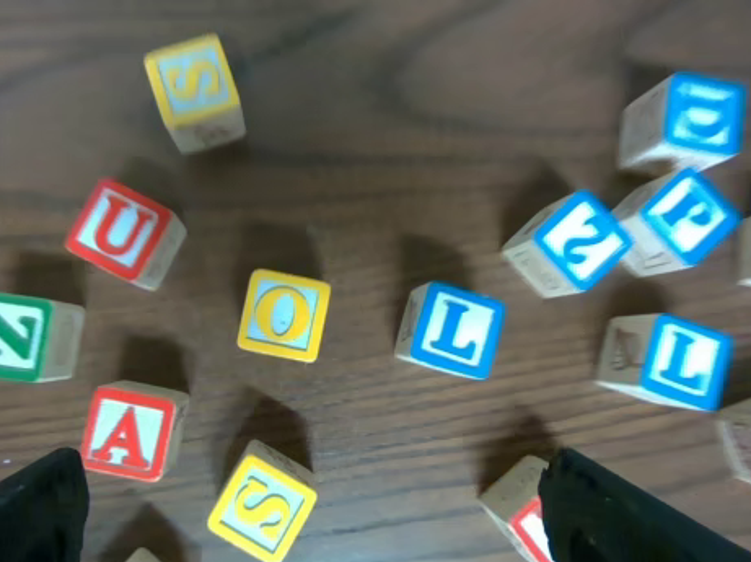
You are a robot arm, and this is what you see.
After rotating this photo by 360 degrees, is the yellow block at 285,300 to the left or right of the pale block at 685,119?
Left.

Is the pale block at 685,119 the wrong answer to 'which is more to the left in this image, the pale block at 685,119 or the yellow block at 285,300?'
Yes.

